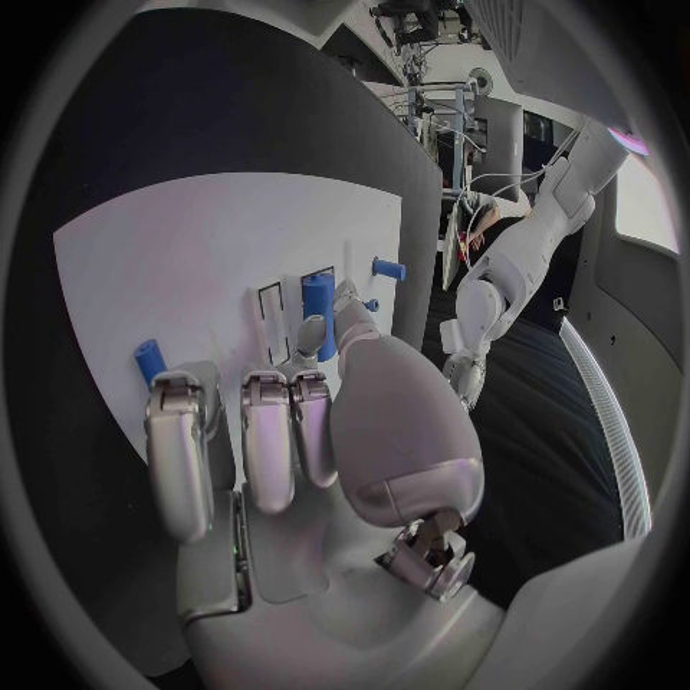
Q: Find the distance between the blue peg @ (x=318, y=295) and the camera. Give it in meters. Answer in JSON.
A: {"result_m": 0.154}
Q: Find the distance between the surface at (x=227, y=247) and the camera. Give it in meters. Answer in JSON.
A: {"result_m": 0.108}
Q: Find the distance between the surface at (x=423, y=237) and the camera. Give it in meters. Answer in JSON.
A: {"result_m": 0.437}
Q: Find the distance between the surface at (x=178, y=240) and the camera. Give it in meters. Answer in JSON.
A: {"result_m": 0.082}
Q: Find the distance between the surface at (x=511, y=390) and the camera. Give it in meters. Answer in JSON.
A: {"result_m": 0.994}
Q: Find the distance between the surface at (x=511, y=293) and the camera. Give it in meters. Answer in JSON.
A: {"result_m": 0.254}
